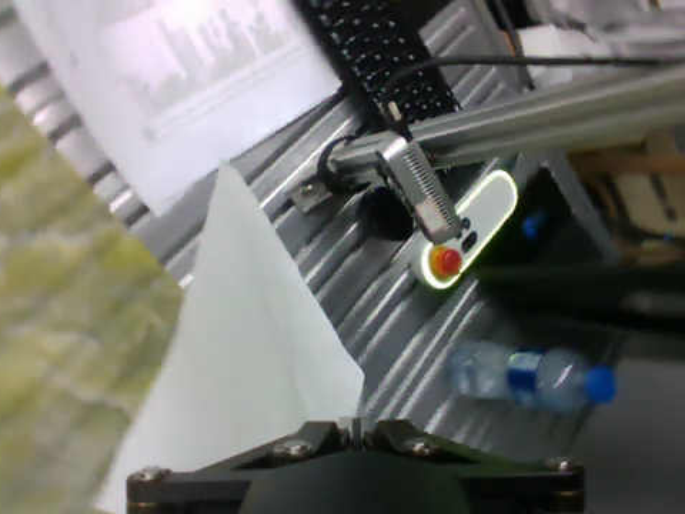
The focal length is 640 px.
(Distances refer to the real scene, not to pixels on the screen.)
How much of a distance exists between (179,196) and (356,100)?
17.9 centimetres

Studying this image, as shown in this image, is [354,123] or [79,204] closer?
[79,204]

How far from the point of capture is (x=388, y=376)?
1.823 ft

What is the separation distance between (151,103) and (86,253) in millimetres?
129

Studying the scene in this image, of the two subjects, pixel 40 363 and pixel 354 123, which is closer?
pixel 40 363

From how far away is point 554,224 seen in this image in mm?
630

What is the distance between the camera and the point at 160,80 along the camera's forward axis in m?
0.531

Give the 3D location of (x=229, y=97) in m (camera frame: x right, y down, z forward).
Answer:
(-0.095, -0.134, 0.546)

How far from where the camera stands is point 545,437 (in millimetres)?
590

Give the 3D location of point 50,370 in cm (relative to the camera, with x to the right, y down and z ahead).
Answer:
(-21.4, 8.3, 48.7)

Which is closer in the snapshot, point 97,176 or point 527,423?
point 97,176

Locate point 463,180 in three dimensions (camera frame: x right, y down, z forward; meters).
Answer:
(0.114, -0.072, 0.603)

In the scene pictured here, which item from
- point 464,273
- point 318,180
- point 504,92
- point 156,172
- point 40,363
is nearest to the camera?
point 40,363

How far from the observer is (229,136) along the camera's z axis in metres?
0.542

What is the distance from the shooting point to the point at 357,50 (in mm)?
573

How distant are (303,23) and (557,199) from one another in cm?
29.7

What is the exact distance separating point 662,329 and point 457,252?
0.782 feet

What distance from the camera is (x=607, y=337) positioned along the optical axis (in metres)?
0.627

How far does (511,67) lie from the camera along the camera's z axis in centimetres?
64.1

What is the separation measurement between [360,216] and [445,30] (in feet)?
0.677

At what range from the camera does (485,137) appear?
0.400m

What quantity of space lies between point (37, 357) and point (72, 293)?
0.051 meters

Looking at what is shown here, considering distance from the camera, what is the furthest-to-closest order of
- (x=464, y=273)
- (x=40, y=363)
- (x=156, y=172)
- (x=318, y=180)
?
(x=464, y=273) > (x=318, y=180) > (x=156, y=172) > (x=40, y=363)
